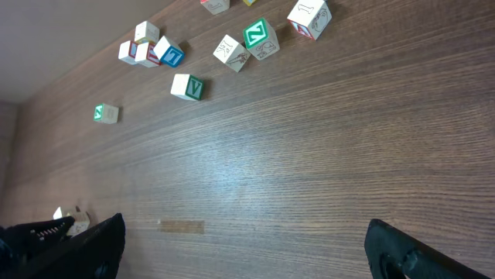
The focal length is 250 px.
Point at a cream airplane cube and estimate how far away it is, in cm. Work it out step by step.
Position in the image: (230, 53)
Opposite edges: (219, 44), (244, 62)
Size in pixels = √((244 − 219)² + (62 − 44)²) = 31 px
Real size ≈ 3.9 cm
Distance from the camera = focal length × real size ÷ size in pixels = 250 × 3.9 ÷ 31 = 31.5 cm
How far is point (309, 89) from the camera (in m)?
0.27
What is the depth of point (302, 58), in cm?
28.4
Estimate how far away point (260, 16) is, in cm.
32.7
